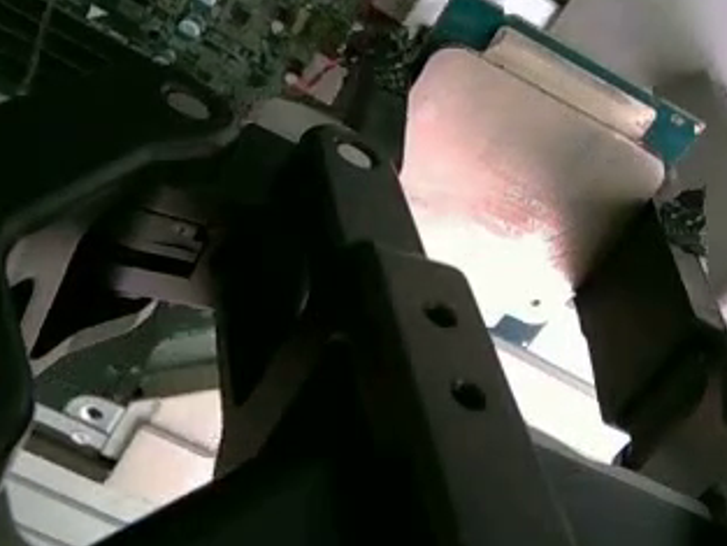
(1) In this picture, how far from the camera is the point at column 319, row 84?
Solution: 34.1 cm
(2) Tell me the distance from the camera to the point at column 609, row 540.
Solution: 8.0 cm
(3) If I'm looking through this camera, how far away is the point at column 200, row 368?
Solution: 27.9 cm
(4) Let me know the depth of the point at column 286, row 87.
Solution: 37.4 cm
